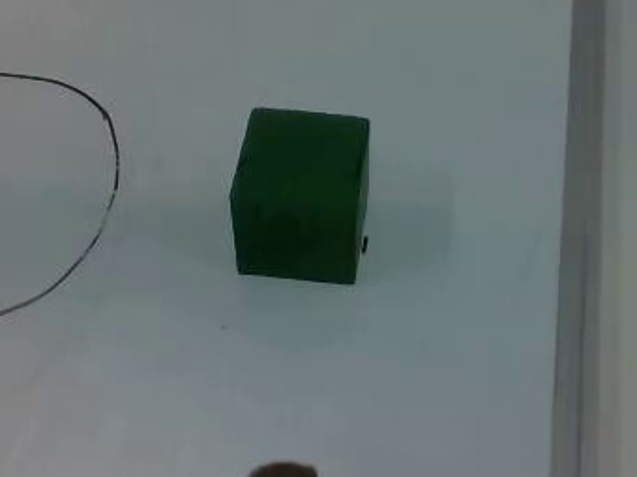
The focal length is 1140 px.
What's the distance to pixel (306,412) from the camera position? (Unit: mm) Answer: 428 mm
What is the true 3D distance from the green cube at (304,195) to pixel (122,406)? (Unit: mm) Answer: 105 mm
Which object has the greater depth, pixel (355,107) or pixel (248,150)? Answer: Pixel (355,107)
depth from camera for pixel (602,195)
(Unit: mm) Answer: 500 mm
